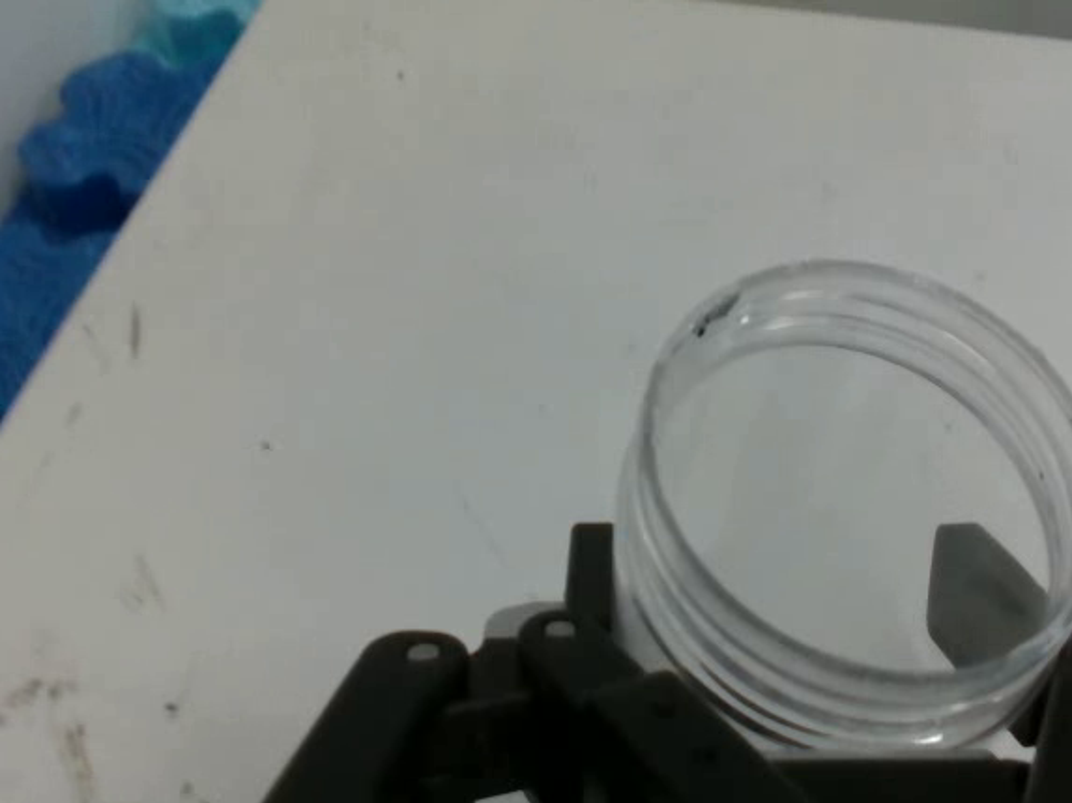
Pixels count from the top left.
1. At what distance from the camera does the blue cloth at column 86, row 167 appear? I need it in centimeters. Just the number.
64.7
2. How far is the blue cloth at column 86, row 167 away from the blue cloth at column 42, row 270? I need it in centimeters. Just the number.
8.0
